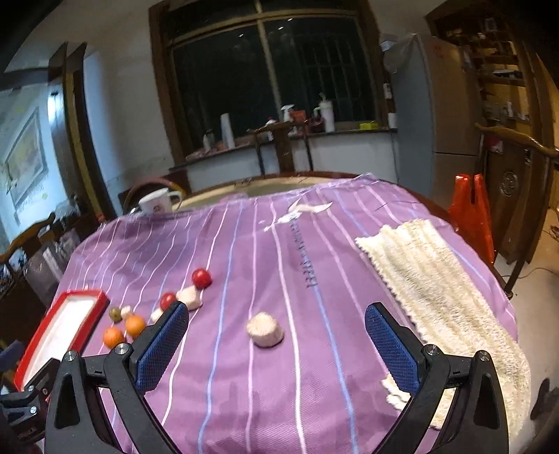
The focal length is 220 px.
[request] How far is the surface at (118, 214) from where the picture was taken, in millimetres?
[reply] Depth: 1698 millimetres.
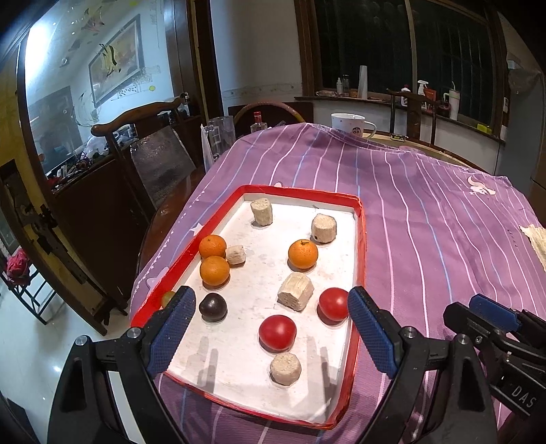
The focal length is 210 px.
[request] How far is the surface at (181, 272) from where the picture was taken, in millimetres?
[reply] Depth: 233 millimetres.
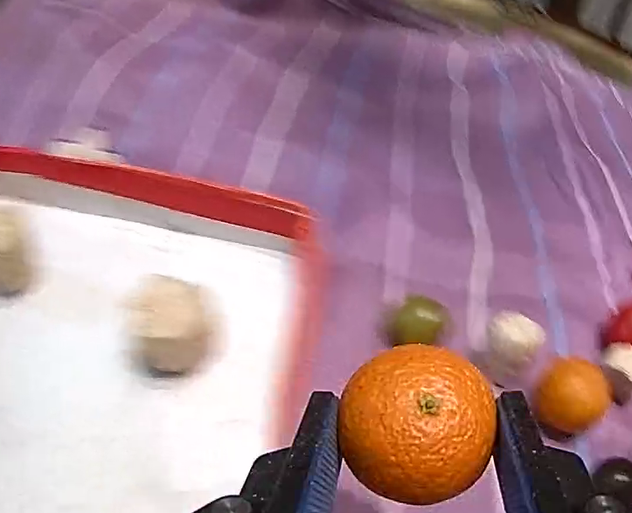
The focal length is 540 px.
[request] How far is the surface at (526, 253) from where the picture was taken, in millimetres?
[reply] Depth: 289 millimetres.
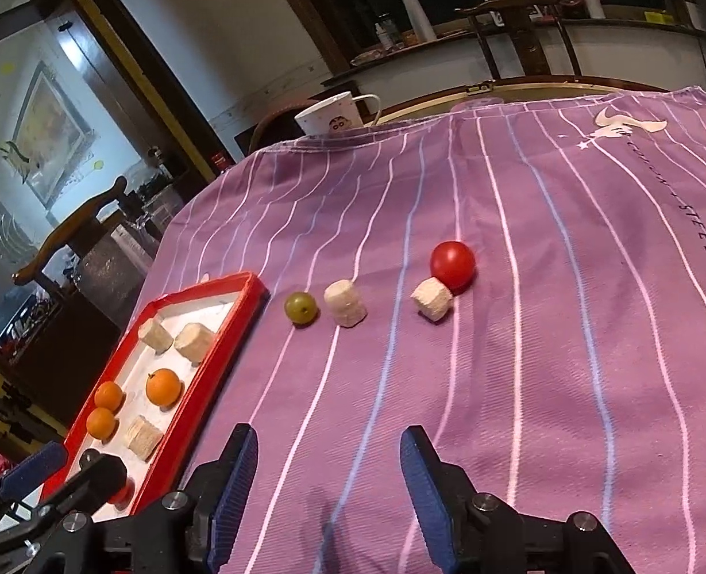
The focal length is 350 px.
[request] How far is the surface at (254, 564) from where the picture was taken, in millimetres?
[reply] Depth: 135 millimetres.
